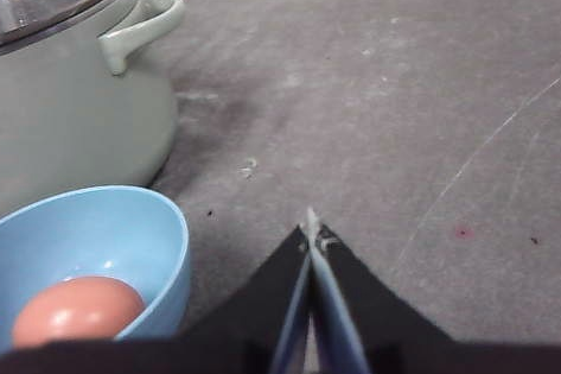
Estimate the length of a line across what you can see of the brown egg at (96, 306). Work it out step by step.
Real size ≈ 5.7 cm
Edge pixels: (18, 315), (144, 301)
Apparent size = √((144 − 18)² + (315 − 301)²) = 127 px
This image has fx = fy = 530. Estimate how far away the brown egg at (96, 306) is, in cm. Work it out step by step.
Depth = focal length × real size ÷ apparent size = 530 × 5.7 ÷ 127 = 23.8 cm
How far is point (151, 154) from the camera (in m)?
0.35
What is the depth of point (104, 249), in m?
0.30
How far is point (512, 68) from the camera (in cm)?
45.7
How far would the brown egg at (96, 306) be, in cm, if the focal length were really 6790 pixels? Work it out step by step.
Depth = focal length × real size ÷ apparent size = 6790 × 5.7 ÷ 127 = 304.7 cm
